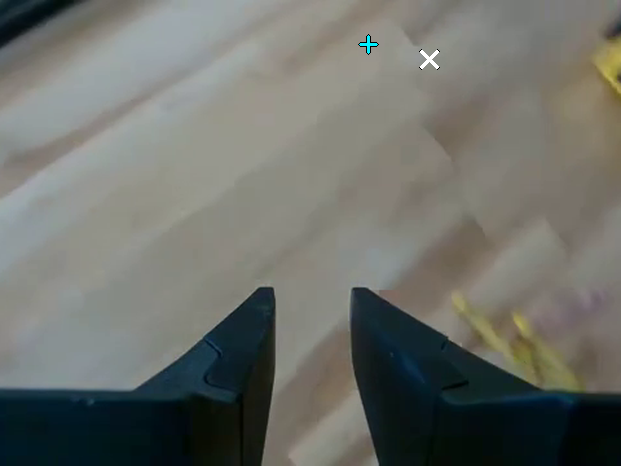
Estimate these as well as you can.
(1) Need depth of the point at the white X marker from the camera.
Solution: about 36.7 cm
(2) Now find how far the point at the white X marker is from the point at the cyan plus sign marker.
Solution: about 5.4 cm
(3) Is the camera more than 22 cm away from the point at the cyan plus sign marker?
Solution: yes
